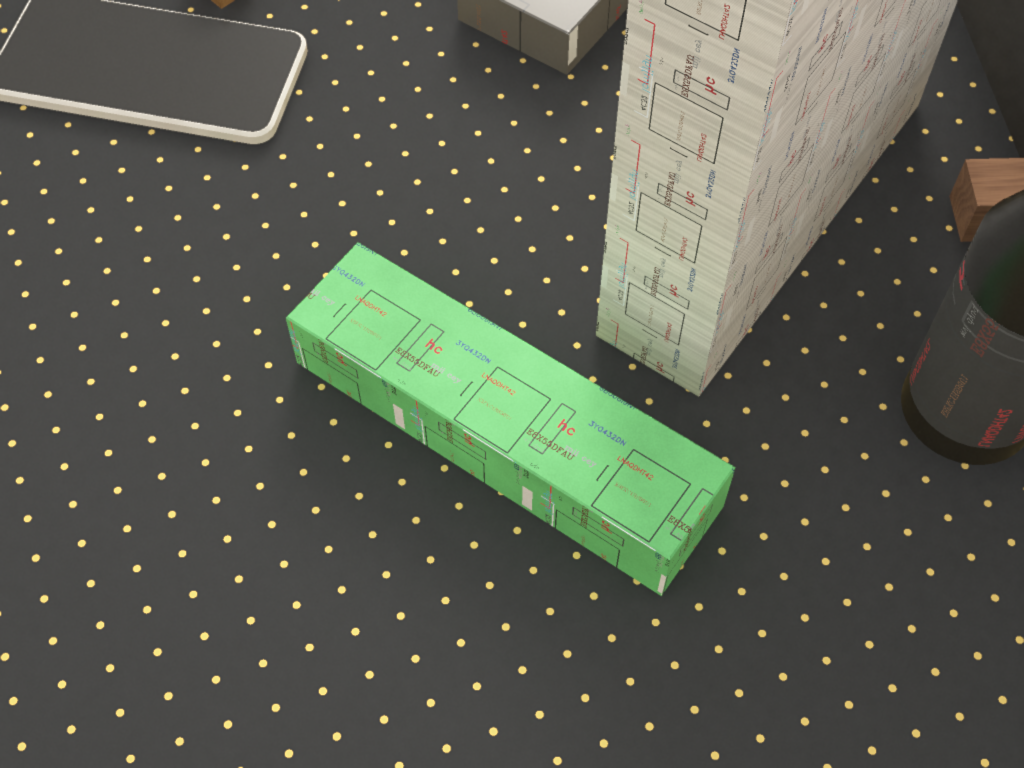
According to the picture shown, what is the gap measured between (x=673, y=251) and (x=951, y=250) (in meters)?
0.179

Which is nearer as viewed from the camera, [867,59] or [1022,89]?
[867,59]

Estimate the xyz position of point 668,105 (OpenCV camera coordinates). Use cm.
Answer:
(5.3, -9.4, 46.1)

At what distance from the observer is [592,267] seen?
0.625m

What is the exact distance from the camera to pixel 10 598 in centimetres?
54.3

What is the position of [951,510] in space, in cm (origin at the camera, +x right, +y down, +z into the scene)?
(18.1, 5.2, 56.3)

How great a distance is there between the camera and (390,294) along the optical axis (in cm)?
57.3

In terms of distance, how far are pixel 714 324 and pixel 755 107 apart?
124 mm

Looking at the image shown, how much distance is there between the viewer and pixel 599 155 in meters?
0.659

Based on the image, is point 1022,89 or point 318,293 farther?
point 1022,89

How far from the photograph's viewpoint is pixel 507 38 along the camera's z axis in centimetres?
69.2

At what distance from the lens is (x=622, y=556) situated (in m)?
0.537

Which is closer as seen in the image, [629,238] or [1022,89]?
[629,238]

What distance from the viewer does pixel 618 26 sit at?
0.703m

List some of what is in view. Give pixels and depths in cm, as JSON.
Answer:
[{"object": "cube", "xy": [983, 190], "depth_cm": 61.4}]

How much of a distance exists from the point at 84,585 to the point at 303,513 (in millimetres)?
91

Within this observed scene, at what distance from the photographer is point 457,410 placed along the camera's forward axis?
0.544 m

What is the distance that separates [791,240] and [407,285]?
0.165m
